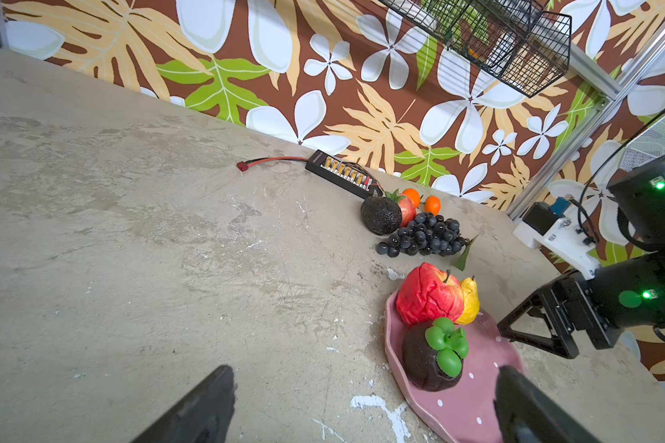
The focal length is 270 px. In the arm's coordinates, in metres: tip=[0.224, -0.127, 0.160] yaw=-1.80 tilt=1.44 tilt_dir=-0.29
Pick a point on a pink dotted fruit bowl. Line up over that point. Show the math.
Pink dotted fruit bowl: pixel (455, 411)
Spot straight below the gripper: below the image
Gap right in the image ≈ 0.165 m
Gap up in the image ≈ 0.075 m
Image right, in the arm's axes = (cos(yaw), sin(yaw)) = (cos(-1.80), sin(-1.80)) = (-0.227, -0.974)
Image up, in the arm's axes = (-sin(yaw), cos(yaw)) = (0.974, -0.227)
Move = gap right × image right + gap up × image up = 0.165 × (-0.227, -0.974) + 0.075 × (0.974, -0.227) = (0.036, -0.178) m
New position = tip + move = (0.224, -0.127) + (0.036, -0.178) = (0.260, -0.305) m
Distance to move = √(0.036² + (-0.178)²) = 0.182 m
Lined up already (within 0.02 m)? 0.182 ≥ 0.02, so no
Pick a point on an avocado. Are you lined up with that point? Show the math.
Avocado: pixel (381, 210)
Spot straight below the gripper: below the image
Gap right in the image ≈ 0.073 m
Gap up in the image ≈ 0.312 m
Image right, in the arm's axes = (cos(yaw), sin(yaw)) = (cos(-1.80), sin(-1.80)) = (-0.227, -0.974)
Image up, in the arm's axes = (-sin(yaw), cos(yaw)) = (0.974, -0.227)
Move = gap right × image right + gap up × image up = 0.073 × (-0.227, -0.974) + 0.312 × (0.974, -0.227) = (0.287, -0.142) m
New position = tip + move = (0.224, -0.127) + (0.287, -0.142) = (0.511, -0.269) m
Distance to move = √(0.287² + (-0.142)²) = 0.320 m
Lined up (within 0.02 m)? 0.320 ≥ 0.02, so no
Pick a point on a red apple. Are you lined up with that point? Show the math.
Red apple: pixel (429, 298)
Spot straight below the gripper: below the image
Gap right in the image ≈ 0.114 m
Gap up in the image ≈ 0.149 m
Image right, in the arm's axes = (cos(yaw), sin(yaw)) = (cos(-1.80), sin(-1.80)) = (-0.227, -0.974)
Image up, in the arm's axes = (-sin(yaw), cos(yaw)) = (0.974, -0.227)
Move = gap right × image right + gap up × image up = 0.114 × (-0.227, -0.974) + 0.149 × (0.974, -0.227) = (0.119, -0.145) m
New position = tip + move = (0.224, -0.127) + (0.119, -0.145) = (0.343, -0.272) m
Distance to move = √(0.119² + (-0.145)²) = 0.188 m
Lined up (within 0.02 m)? 0.188 ≥ 0.02, so no
